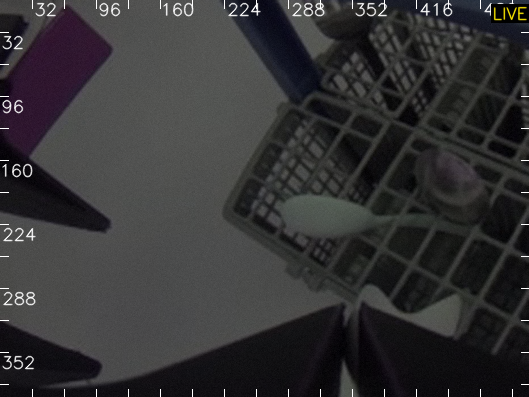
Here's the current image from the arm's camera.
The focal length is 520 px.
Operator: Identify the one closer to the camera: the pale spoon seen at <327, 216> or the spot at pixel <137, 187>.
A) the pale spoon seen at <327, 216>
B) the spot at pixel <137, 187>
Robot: A)
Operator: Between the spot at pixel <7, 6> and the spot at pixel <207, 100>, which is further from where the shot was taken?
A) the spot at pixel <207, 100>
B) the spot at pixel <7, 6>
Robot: B)
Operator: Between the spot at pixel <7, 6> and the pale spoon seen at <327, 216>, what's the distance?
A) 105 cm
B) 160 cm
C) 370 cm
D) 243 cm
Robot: A)
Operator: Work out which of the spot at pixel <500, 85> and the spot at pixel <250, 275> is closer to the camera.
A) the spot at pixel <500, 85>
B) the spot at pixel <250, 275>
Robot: A)
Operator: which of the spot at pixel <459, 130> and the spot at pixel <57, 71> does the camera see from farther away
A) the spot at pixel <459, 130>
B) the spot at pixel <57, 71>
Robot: B)
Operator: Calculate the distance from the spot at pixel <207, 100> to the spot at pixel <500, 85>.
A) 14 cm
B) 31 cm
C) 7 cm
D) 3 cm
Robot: B)
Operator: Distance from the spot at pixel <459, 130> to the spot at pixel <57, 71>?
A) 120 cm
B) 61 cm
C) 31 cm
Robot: B)
